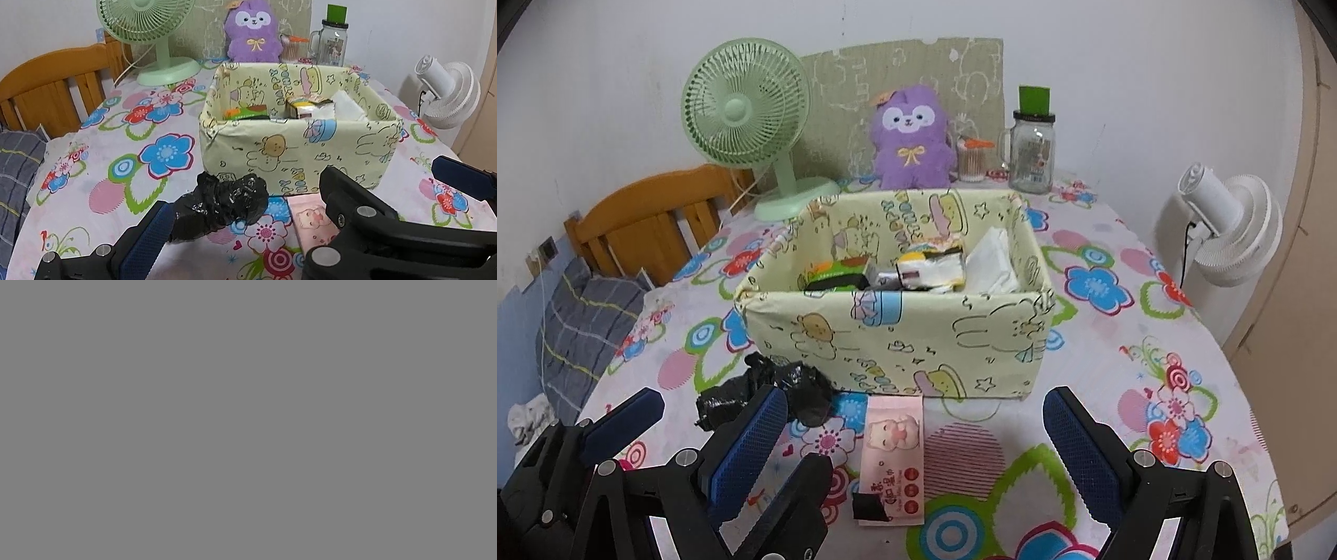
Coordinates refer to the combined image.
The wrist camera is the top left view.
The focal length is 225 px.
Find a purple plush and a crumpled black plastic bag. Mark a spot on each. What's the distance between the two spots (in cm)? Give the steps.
Purple plush: at (252, 30), depth ~ 51.3 cm
Crumpled black plastic bag: at (225, 205), depth ~ 18.4 cm
Offset in the image plane ~ 32.7 cm
Depth offset = 51.3 - 18.4 = 32.9 cm
Total distance = sqrt(offset in the image plane**2 + depth offset**2) = sqrt(32.7**2 + 32.9**2) = 46.4 cm
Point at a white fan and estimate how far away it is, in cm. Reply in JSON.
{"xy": [447, 93], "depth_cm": 60.1}
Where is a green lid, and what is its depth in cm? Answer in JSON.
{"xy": [336, 13], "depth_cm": 48.9}
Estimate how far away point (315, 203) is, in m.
0.23
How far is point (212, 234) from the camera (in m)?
0.20
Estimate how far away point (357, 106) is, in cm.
25.9
